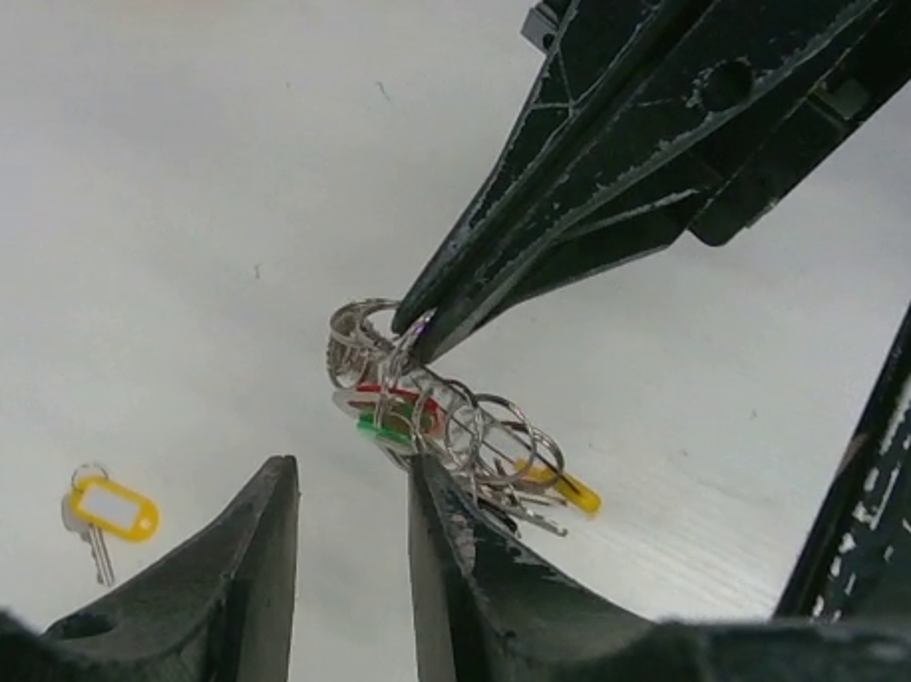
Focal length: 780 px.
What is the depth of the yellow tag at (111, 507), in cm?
41.1
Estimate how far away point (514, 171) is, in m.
0.156
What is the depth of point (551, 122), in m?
0.150
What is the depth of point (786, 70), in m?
0.130
